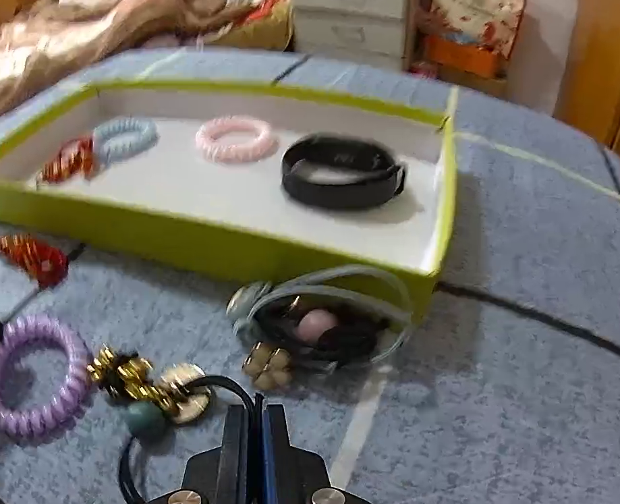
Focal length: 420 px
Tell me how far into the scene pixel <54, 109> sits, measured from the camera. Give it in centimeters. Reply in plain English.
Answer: The estimated depth of pixel <54, 109> from the camera is 26.2 centimeters.
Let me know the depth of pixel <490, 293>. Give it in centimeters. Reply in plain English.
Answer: Pixel <490, 293> has a depth from the camera of 17.6 centimeters.
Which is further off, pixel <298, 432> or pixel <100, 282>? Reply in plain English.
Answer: Comparing how far pixel <298, 432> and pixel <100, 282> are from the camera, the farther is pixel <100, 282>.
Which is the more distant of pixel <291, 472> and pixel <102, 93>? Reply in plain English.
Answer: Ranking pixel <291, 472> and pixel <102, 93> by depth, the farther comes out as pixel <102, 93>.
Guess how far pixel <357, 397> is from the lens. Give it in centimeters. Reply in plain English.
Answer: Looking through the camera, pixel <357, 397> is about 13.7 centimeters away.
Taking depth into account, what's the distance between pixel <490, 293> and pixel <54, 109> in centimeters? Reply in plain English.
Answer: Pixel <490, 293> and pixel <54, 109> sit about 31.3 centimeters from each other.
